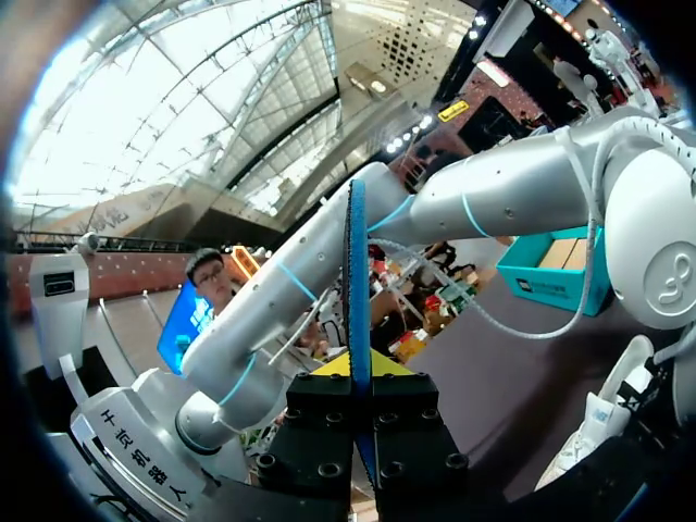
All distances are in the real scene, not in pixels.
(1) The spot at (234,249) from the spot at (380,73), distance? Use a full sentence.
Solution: The spot at (234,249) and the spot at (380,73) are 20.1 ft apart.
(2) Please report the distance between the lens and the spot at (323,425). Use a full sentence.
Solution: In this image, the depth of the spot at (323,425) is roughly 0.2 ft.
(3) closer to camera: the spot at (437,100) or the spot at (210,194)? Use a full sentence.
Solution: Between the spot at (210,194) and the spot at (437,100), the nearer to the camera turns out to be the spot at (210,194).
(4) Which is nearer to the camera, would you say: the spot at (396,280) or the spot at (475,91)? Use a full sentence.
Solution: From the camera's viewpoint, the closer of the spot at (396,280) and the spot at (475,91) is the spot at (396,280).
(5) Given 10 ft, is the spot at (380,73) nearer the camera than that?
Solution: No
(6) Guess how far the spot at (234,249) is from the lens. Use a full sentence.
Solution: The spot at (234,249) has a depth from the camera of 15.8 ft.
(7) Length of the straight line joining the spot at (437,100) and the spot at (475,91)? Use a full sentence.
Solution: The segment joining the spot at (437,100) and the spot at (475,91) has a length of 4.0 ft.
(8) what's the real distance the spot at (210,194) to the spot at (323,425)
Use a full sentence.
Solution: Measured point to point, the spot at (210,194) and the spot at (323,425) are 19.3 ft apart.
